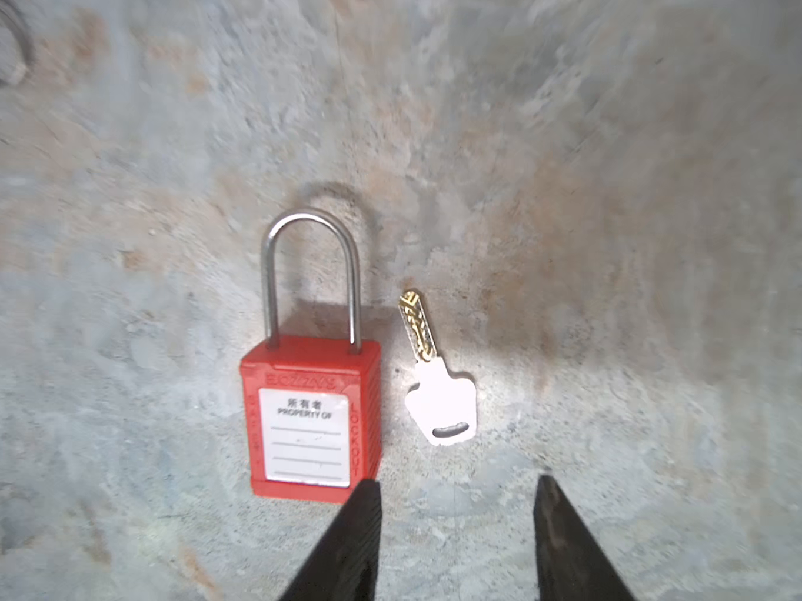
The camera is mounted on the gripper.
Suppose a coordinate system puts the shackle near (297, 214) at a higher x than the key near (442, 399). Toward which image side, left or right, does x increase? left
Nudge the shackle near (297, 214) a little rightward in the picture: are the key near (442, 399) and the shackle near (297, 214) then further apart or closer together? closer together
